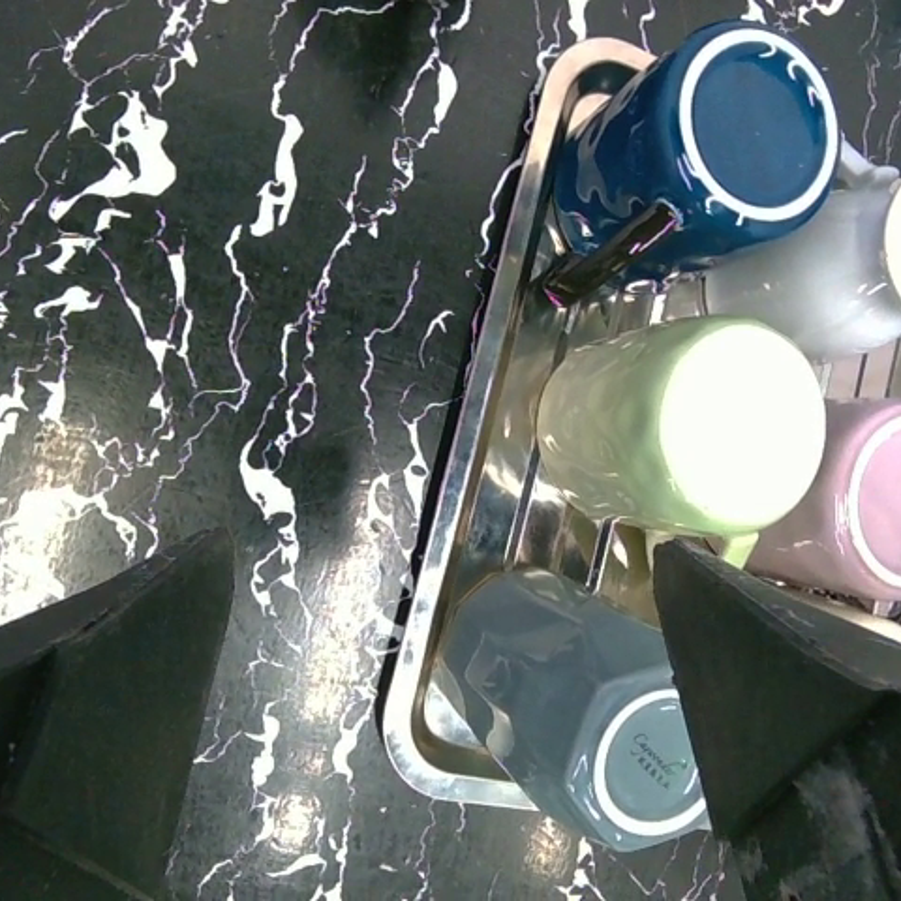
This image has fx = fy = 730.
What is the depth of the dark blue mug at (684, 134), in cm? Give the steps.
Physical size ≈ 7.4 cm
Edges: (656, 63), (731, 250)
Size in the image = √((731 − 656)² + (250 − 63)²) = 201 px
Distance from the camera = focal length × physical size ÷ size in the image = 730 × 7.4 ÷ 201 = 26.9 cm
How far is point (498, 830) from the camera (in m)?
0.333
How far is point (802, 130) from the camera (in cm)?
27.2
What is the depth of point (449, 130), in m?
0.319
